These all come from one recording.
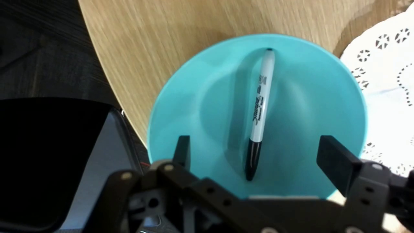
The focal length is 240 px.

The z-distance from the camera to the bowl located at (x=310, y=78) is 20.9 cm.
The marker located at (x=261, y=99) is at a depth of 22.3 cm.
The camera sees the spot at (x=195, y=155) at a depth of 22.9 cm.
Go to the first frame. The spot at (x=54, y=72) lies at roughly 97.3 cm from the camera.
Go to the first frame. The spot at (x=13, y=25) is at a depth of 89.7 cm.
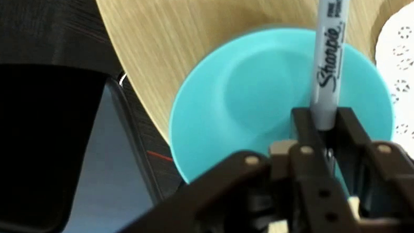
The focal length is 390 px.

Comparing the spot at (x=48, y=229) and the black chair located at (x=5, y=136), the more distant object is the black chair located at (x=5, y=136).
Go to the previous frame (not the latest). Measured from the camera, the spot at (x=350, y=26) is 21.0 cm away.
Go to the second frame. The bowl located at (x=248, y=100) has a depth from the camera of 34.1 cm.
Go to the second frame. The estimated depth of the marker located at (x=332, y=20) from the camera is 13.5 cm.
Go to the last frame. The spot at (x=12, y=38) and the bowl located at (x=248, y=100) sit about 100.9 cm from each other.
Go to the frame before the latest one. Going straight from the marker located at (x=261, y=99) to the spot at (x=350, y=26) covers 10.1 cm.
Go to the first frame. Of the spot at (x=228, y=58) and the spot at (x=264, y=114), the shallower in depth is the spot at (x=228, y=58).
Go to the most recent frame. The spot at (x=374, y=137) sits 30.5 cm from the camera.
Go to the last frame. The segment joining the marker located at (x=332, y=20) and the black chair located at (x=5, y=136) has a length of 42.8 cm.
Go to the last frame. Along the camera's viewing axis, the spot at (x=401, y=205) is 9.3 cm out.
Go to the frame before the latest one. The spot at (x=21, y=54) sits 94.3 cm from the camera.
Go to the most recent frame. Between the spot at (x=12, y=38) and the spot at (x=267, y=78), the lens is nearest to the spot at (x=267, y=78).
